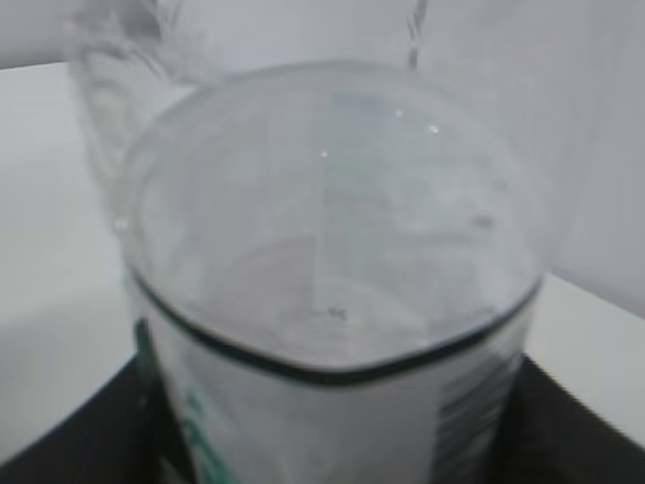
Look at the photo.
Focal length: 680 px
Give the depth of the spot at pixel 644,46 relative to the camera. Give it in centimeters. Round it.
36 cm
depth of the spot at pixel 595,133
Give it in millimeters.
394 mm
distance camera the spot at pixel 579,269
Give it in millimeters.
430 mm
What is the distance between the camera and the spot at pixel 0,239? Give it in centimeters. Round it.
42 cm
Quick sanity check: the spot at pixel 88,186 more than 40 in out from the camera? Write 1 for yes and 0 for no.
0
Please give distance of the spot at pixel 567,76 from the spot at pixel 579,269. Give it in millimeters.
120 mm
